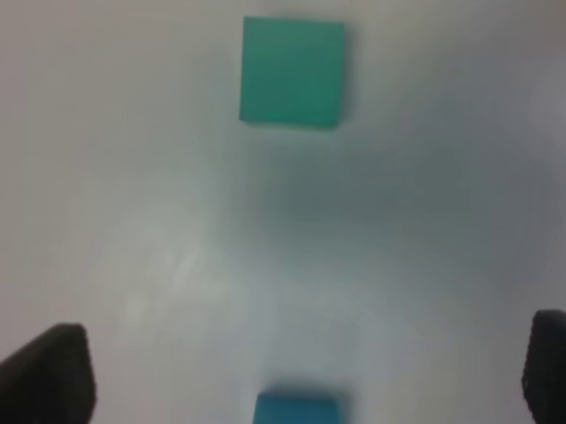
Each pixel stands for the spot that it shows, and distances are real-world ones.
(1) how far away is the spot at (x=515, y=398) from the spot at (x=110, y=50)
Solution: Around 25.6 cm.
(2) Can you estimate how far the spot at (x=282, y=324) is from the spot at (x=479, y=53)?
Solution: Roughly 15.9 cm in a straight line.
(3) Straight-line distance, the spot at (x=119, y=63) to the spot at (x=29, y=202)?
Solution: About 7.9 cm apart.
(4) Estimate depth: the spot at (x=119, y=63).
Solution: Maybe 25.2 cm.
